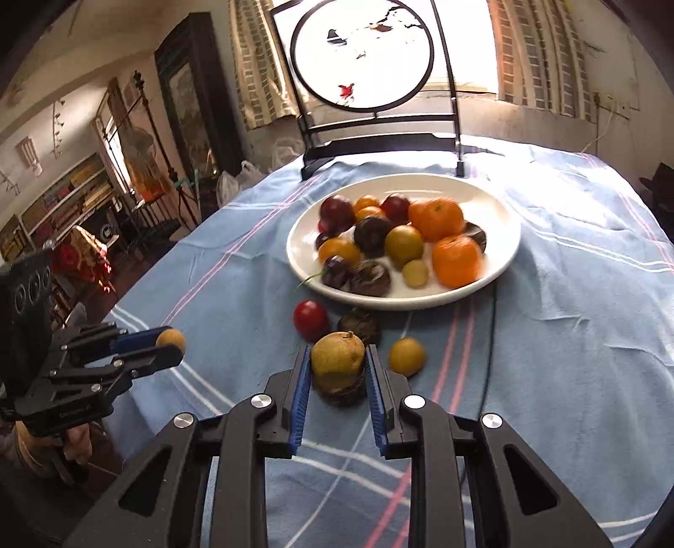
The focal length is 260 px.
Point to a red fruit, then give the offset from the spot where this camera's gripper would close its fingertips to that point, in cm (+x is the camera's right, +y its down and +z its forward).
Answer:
[310,318], offset (-2.3, -1.2, 7.3)

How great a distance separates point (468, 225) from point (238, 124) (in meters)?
1.69

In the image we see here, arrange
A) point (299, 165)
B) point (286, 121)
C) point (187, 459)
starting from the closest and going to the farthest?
1. point (187, 459)
2. point (299, 165)
3. point (286, 121)

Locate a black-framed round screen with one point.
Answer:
(362,55)

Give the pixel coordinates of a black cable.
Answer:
(492, 337)

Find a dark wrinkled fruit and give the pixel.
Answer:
(341, 389)

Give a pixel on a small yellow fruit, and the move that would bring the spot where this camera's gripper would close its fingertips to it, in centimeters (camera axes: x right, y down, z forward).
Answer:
[406, 356], offset (4.4, 0.9, 3.4)

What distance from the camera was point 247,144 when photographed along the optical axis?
1.46m

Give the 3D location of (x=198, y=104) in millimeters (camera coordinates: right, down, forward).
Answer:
(-893, -1157, 1160)

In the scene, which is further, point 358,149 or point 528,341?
point 358,149

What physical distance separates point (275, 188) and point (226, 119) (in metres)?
1.27

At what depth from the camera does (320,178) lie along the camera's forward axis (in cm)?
50.9

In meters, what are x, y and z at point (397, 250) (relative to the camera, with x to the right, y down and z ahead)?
(0.054, -0.034, 0.231)

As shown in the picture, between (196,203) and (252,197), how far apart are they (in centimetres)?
156.2

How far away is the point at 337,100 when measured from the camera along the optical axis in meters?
0.45

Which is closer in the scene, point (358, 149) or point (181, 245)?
point (181, 245)

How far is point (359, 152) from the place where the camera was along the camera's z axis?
1.730 ft

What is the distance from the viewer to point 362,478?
0.403 feet

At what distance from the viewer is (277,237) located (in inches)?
13.27

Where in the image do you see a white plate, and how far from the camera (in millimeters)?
(484,194), 276 millimeters

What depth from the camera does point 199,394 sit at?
0.634 ft

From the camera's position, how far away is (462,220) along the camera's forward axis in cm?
21.5

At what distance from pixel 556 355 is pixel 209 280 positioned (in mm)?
396
